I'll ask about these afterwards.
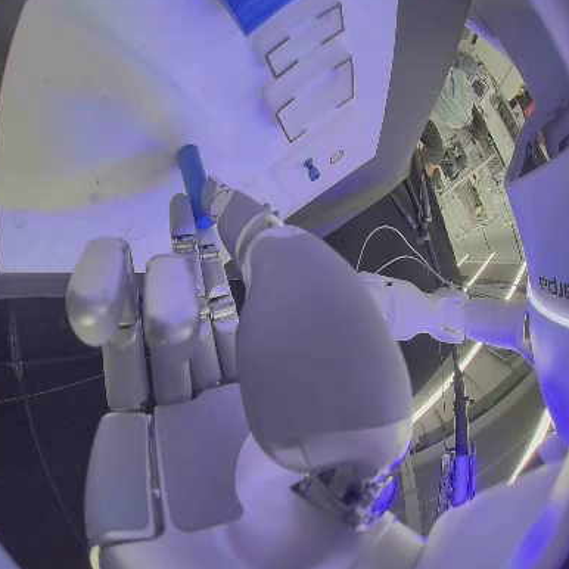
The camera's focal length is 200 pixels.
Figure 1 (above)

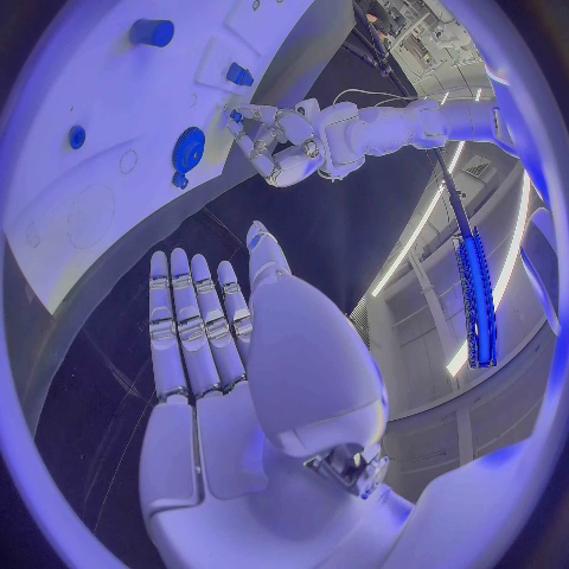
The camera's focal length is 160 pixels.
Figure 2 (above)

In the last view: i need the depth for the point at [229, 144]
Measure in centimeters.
I'd say 30.0 cm.
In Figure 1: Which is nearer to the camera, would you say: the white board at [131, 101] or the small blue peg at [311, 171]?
The white board is closest.
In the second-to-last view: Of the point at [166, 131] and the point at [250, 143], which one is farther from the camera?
The point at [250, 143] is the more distant one.
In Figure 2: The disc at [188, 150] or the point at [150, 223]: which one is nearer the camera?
The disc at [188, 150], it seems.
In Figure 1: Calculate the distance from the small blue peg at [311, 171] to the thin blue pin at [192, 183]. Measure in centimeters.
It's about 14.5 cm.
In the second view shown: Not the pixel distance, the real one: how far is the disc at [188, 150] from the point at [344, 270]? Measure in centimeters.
About 110.4 cm apart.
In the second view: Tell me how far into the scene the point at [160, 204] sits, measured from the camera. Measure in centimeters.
The camera is 20.9 cm from the point at [160, 204].
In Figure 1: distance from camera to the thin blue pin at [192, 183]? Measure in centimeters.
Roughly 11.5 cm from the viewpoint.
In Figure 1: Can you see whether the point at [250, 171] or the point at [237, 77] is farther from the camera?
The point at [250, 171] is further away.
